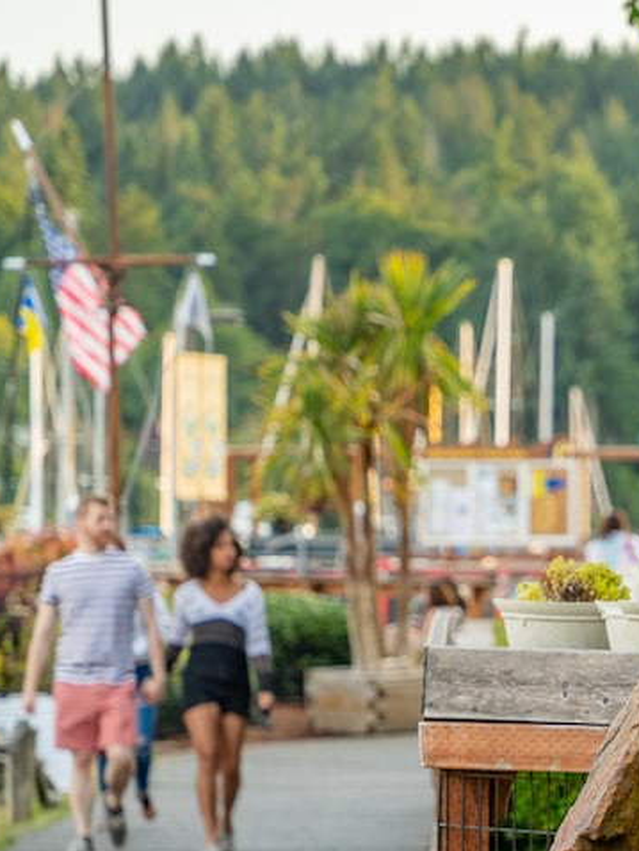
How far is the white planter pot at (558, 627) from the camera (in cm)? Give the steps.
Edge pixels: (502, 624), (605, 624)
True size ≈ 23.0 cm
Size in pixels = 605 - 502 = 103 px
Focal length ≈ 2340 px
Depth = focal length · true size / size in pixels = 2340 · 23.0 / 103 = 522.5 cm
